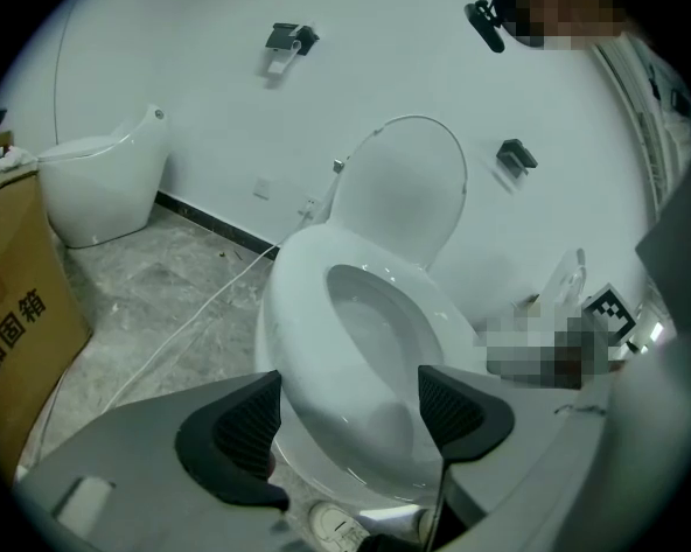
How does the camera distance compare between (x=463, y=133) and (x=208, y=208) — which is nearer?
(x=463, y=133)

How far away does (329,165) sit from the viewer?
26.46 inches

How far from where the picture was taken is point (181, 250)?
63.5 cm

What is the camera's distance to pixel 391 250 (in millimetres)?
463

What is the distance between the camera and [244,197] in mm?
758

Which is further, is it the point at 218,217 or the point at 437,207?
the point at 218,217

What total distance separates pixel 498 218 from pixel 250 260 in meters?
1.26

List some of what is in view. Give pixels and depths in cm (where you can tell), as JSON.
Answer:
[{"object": "lid", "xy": [404, 190], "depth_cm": 42.3}, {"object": "seat", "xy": [299, 318]}]

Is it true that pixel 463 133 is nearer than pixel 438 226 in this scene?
No

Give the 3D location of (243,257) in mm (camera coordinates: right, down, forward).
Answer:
(-514, -96, 810)

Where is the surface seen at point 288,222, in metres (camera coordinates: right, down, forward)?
(-0.272, -0.260, 0.805)

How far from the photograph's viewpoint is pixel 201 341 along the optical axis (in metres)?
0.43

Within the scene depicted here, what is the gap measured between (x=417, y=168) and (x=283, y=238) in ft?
2.22

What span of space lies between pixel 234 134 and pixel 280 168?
30.5cm

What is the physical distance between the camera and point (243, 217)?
807 mm

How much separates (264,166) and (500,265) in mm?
1315

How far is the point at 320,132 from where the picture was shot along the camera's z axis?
608mm

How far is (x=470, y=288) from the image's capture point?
2.915 feet
